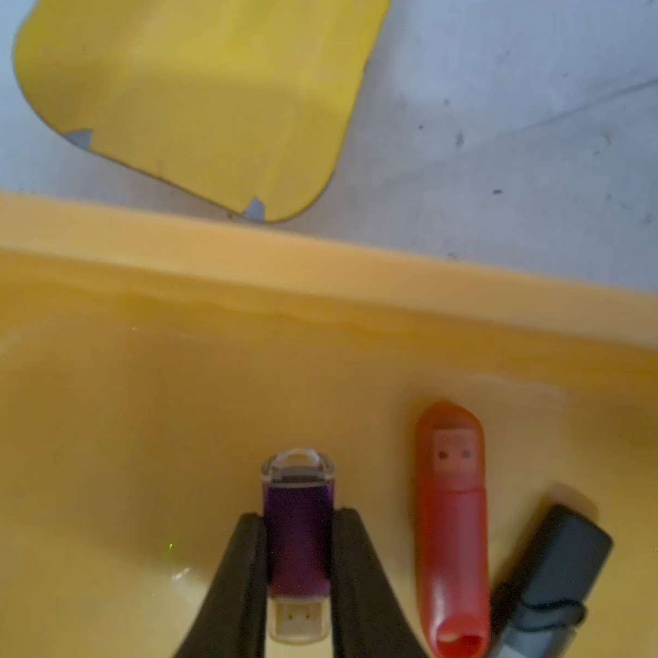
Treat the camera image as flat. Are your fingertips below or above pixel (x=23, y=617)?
above

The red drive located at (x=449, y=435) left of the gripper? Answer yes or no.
no

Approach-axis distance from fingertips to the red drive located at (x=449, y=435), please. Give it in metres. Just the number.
0.011

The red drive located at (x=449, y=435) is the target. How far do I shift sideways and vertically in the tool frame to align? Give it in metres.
0.039 to the right, 0.021 up

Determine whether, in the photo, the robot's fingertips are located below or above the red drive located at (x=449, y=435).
below

